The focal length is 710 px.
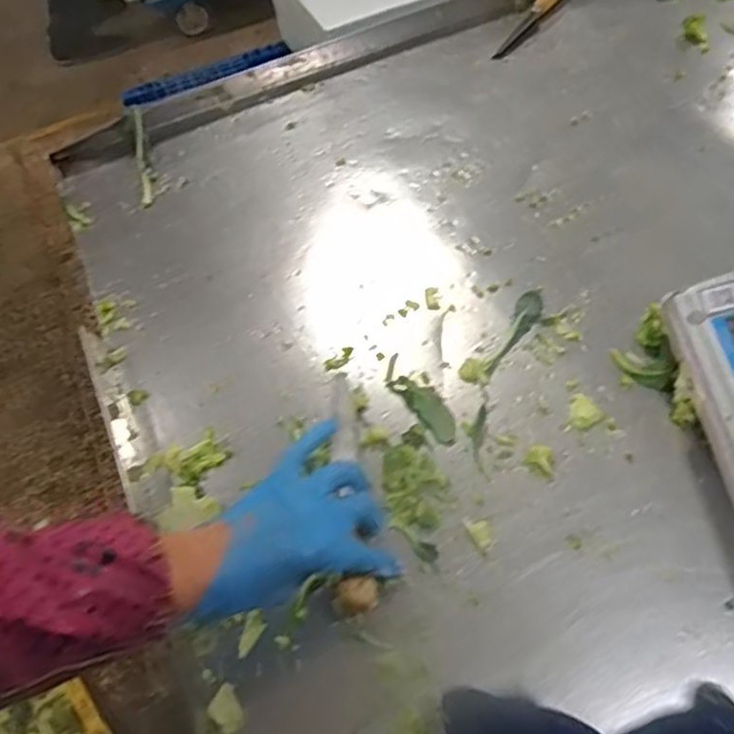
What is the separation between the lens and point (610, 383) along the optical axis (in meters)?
0.657

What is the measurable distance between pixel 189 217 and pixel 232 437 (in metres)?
0.325

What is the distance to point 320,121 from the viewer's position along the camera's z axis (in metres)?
0.933

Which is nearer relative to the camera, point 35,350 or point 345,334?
point 345,334

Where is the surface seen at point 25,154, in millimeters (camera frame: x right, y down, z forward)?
(-1089, -682, 2292)

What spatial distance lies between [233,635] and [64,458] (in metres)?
1.288

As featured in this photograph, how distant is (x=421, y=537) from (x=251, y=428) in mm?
193

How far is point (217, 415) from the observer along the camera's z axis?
70.1 centimetres

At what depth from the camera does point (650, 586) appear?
0.548 metres

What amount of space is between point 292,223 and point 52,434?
1158 mm

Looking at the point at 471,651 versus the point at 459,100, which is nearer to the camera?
the point at 471,651

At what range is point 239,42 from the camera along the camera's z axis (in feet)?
8.445

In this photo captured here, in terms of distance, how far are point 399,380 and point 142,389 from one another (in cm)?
25.8

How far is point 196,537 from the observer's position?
19.77 inches

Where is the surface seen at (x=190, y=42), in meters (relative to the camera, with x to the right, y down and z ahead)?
(-0.637, -1.175, 2.532)

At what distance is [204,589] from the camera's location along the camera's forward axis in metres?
0.488

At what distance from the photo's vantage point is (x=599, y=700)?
0.508 meters

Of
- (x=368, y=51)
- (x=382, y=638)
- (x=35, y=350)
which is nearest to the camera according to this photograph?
(x=382, y=638)

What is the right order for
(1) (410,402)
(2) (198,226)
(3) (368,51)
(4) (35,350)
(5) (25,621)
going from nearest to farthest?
1. (5) (25,621)
2. (1) (410,402)
3. (2) (198,226)
4. (3) (368,51)
5. (4) (35,350)

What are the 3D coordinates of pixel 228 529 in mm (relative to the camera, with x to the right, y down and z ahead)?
(-94, 110, 505)

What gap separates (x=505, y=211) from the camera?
31.58 inches

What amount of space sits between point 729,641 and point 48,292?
186.1 cm

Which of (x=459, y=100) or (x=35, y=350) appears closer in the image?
(x=459, y=100)
